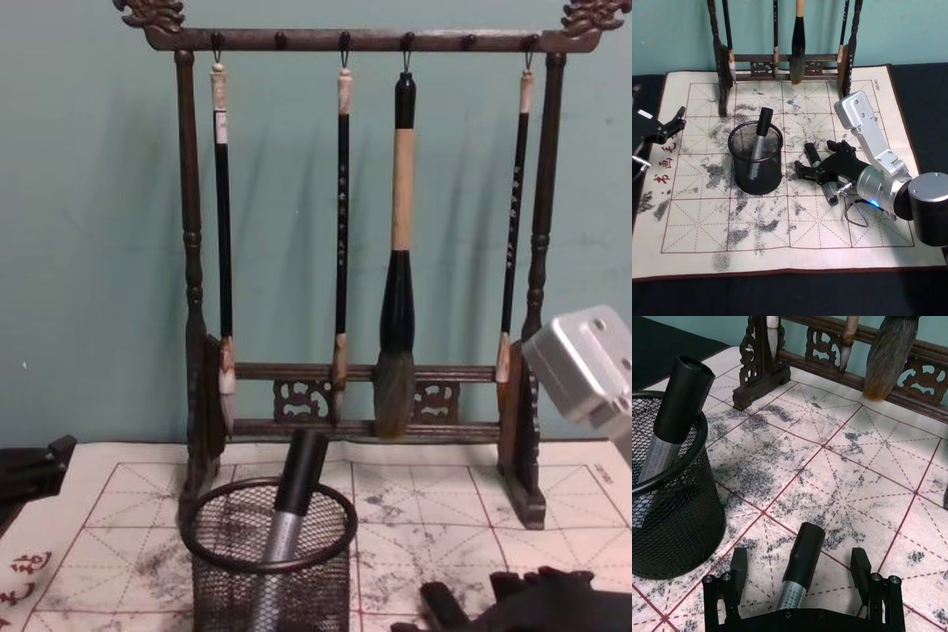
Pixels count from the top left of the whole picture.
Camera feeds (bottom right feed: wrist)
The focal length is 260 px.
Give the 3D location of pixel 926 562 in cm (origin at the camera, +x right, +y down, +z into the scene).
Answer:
(10.3, 6.7, 19.4)

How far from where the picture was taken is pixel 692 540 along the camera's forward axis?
0.169 m

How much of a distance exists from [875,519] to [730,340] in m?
0.402

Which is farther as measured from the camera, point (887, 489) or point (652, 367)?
point (652, 367)

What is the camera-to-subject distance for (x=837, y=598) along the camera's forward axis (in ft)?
0.577

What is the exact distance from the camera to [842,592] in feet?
0.586

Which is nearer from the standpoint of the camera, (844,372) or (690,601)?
(690,601)

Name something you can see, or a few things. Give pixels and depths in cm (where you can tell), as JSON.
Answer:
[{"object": "marker", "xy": [800, 566], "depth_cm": 17.3}, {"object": "black mesh pen holder", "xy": [645, 508]}]

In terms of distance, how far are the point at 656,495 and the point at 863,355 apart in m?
0.305

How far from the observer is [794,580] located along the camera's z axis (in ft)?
0.552

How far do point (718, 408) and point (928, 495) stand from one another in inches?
9.89

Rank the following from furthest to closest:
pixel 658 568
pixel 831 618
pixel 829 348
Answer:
pixel 829 348, pixel 658 568, pixel 831 618

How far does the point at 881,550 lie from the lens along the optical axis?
200 millimetres

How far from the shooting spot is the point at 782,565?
19.0 centimetres

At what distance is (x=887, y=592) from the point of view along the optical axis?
0.433 feet

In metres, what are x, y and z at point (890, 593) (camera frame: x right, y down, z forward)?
(0.050, 0.059, 0.128)

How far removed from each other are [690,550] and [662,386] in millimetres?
271

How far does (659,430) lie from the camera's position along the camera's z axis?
0.142 meters
